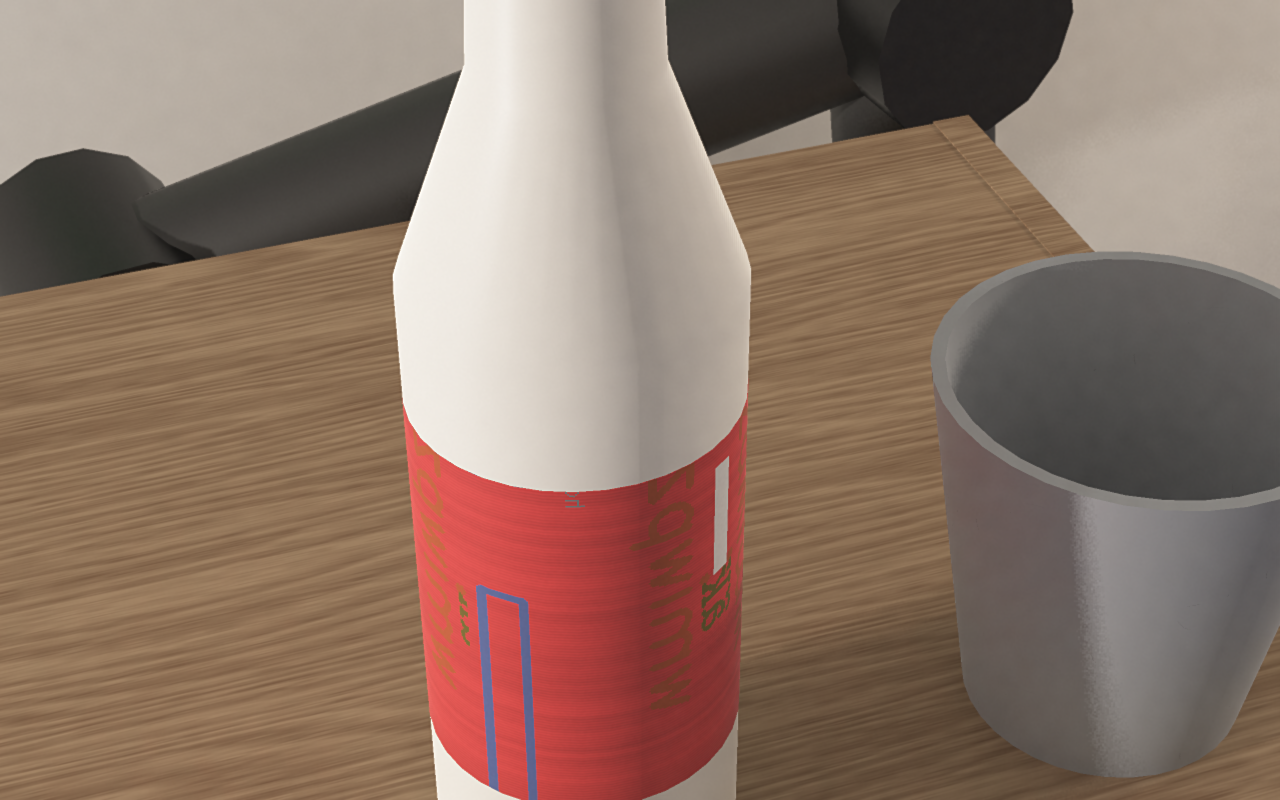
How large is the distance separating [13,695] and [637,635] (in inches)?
6.85

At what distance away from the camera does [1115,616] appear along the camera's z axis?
432 mm

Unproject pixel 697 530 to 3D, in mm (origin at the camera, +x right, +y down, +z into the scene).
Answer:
(10, 22, 380)

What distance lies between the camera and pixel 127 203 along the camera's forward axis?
773 mm

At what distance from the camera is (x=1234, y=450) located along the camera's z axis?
0.481 meters

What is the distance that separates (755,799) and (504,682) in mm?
91

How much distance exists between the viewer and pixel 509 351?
350 millimetres

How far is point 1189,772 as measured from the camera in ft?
1.541

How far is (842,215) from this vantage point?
645mm

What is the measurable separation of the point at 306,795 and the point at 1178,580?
7.22 inches

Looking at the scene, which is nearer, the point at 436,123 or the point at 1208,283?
the point at 1208,283

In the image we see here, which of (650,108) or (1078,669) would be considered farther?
(1078,669)

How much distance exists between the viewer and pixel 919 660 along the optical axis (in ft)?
1.631

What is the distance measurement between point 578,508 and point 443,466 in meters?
0.025

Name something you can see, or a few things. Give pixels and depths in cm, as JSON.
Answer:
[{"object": "cup", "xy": [1093, 574], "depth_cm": 42.5}]

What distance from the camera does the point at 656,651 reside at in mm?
390

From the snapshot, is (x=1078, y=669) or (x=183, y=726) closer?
(x=1078, y=669)

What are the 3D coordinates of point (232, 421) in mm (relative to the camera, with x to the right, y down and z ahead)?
(-104, 5, 568)
